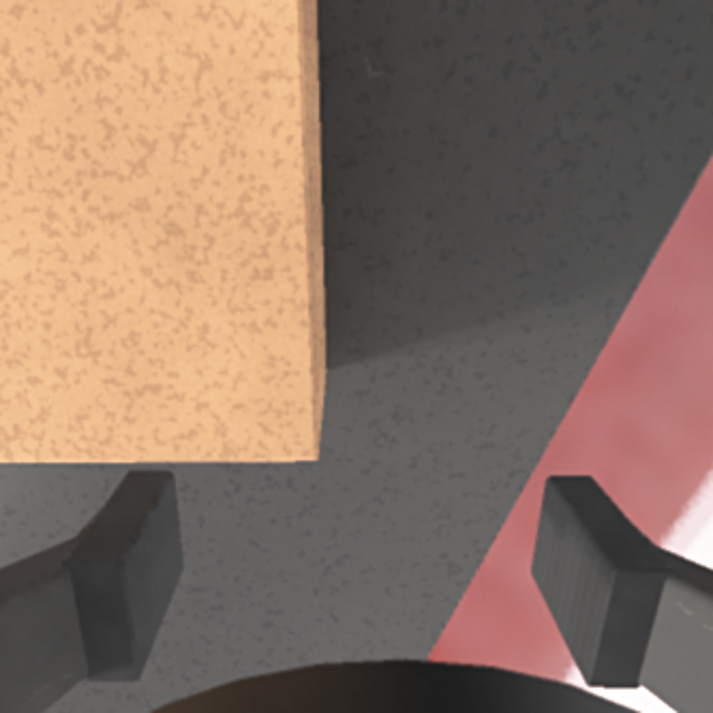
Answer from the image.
Along where the gripper points, the separation between its tips and the box at [52, 232] is 2cm.
The horizontal offset in the image from the tool tip to the box at [52, 232] is 6cm to the left.
The point at [592, 95] lies to the gripper's right.
In image space, the end effector points at the box at [52, 232] after moving up.
Measured from the fingertips, the point at [255, 5] is 9cm away.
Measured at the fingertips, my distance to the point at [562, 390] is 11cm.
